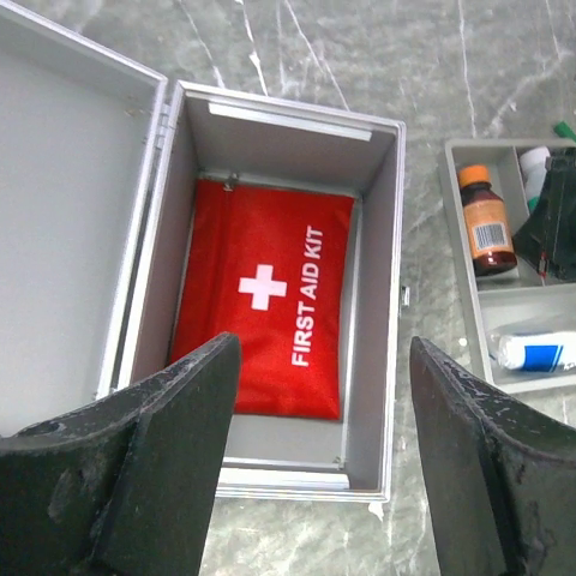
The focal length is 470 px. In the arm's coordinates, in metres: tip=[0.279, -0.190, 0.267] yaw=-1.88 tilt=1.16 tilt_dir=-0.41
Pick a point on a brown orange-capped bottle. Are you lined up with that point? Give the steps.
Brown orange-capped bottle: pixel (490, 237)
Where the gripper would land if lowered vertically: (287, 393)
Gap right in the picture ≈ 0.171 m
Gap up in the picture ≈ 0.135 m
Picture right, in the arm's axes = (cos(yaw), sin(yaw)) = (cos(-1.88), sin(-1.88)) = (-0.304, -0.953)
Picture up, in the arm's axes = (-sin(yaw), cos(yaw)) = (0.953, -0.304)
Move = gap right × picture right + gap up × picture up = 0.171 × (-0.304, -0.953) + 0.135 × (0.953, -0.304) = (0.077, -0.204) m
New position = tip + move = (0.279, -0.190) + (0.077, -0.204) = (0.356, -0.394) m
Length of the move = √(0.077² + (-0.204)²) = 0.218 m
Lined up (within 0.02 m)? 0.218 ≥ 0.02, so no
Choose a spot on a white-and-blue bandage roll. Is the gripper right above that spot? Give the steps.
White-and-blue bandage roll: pixel (538, 353)
Where the gripper would land if lowered vertically: (287, 393)
Gap right in the picture ≈ 0.218 m
Gap up in the picture ≈ 0.037 m
Picture right, in the arm's axes = (cos(yaw), sin(yaw)) = (cos(-1.88), sin(-1.88)) = (-0.304, -0.953)
Picture up, in the arm's axes = (-sin(yaw), cos(yaw)) = (0.953, -0.304)
Move = gap right × picture right + gap up × picture up = 0.218 × (-0.304, -0.953) + 0.037 × (0.953, -0.304) = (-0.031, -0.219) m
New position = tip + move = (0.279, -0.190) + (-0.031, -0.219) = (0.248, -0.409) m
Length of the move = √((-0.031)² + (-0.219)²) = 0.221 m
Lined up (within 0.02 m)? 0.221 ≥ 0.02, so no
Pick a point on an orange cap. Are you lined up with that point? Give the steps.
Orange cap: pixel (477, 173)
Where the gripper would land if lowered vertically: (287, 393)
Gap right in the picture ≈ 0.168 m
Gap up in the picture ≈ 0.202 m
Picture right, in the arm's axes = (cos(yaw), sin(yaw)) = (cos(-1.88), sin(-1.88)) = (-0.304, -0.953)
Picture up, in the arm's axes = (-sin(yaw), cos(yaw)) = (0.953, -0.304)
Move = gap right × picture right + gap up × picture up = 0.168 × (-0.304, -0.953) + 0.202 × (0.953, -0.304) = (0.141, -0.222) m
New position = tip + move = (0.279, -0.190) + (0.141, -0.222) = (0.420, -0.412) m
Length of the move = √(0.141² + (-0.222)²) = 0.263 m
Lined up (within 0.02 m)? 0.263 ≥ 0.02, so no
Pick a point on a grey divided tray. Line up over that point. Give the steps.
Grey divided tray: pixel (514, 297)
Where the gripper would land if lowered vertically: (287, 393)
Gap right in the picture ≈ 0.206 m
Gap up in the picture ≈ 0.091 m
Picture right, in the arm's axes = (cos(yaw), sin(yaw)) = (cos(-1.88), sin(-1.88)) = (-0.304, -0.953)
Picture up, in the arm's axes = (-sin(yaw), cos(yaw)) = (0.953, -0.304)
Move = gap right × picture right + gap up × picture up = 0.206 × (-0.304, -0.953) + 0.091 × (0.953, -0.304) = (0.024, -0.224) m
New position = tip + move = (0.279, -0.190) + (0.024, -0.224) = (0.303, -0.414) m
Length of the move = √(0.024² + (-0.224)²) = 0.225 m
Lined up before moving (within 0.02 m)? 0.225 ≥ 0.02, so no
